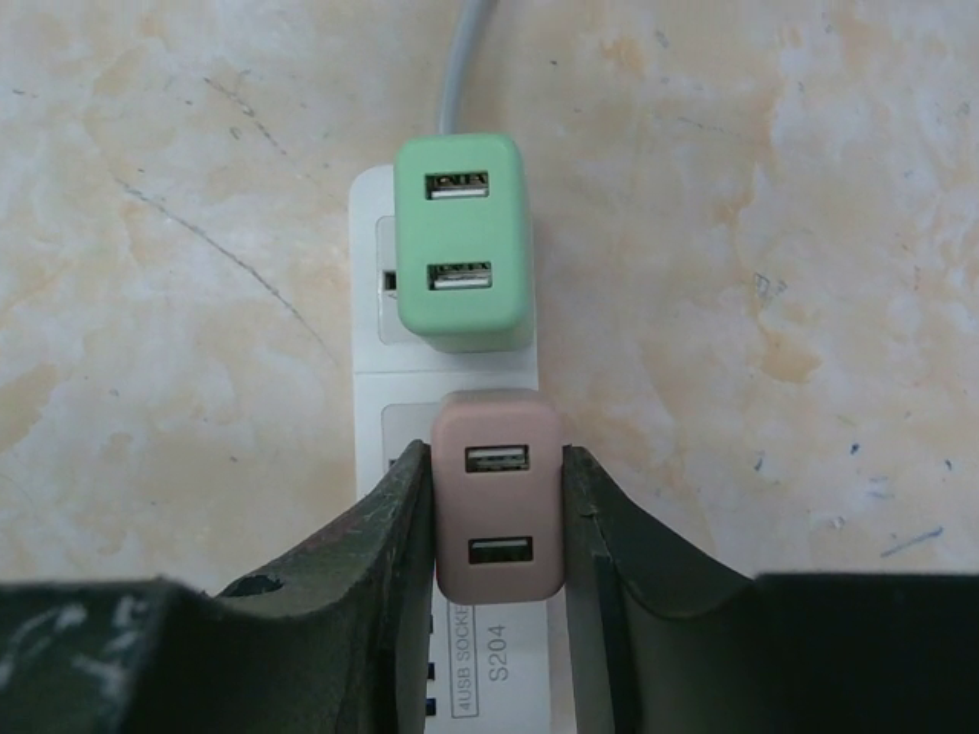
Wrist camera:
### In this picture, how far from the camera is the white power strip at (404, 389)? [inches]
Depth: 7.3 inches.

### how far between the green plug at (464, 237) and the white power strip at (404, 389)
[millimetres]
Somewhere around 68 millimetres.

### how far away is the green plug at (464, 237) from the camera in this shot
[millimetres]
It's roughly 130 millimetres from the lens.

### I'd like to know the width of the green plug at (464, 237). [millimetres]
About 27 millimetres.

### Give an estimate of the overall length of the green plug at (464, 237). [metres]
It's about 0.043 metres long.

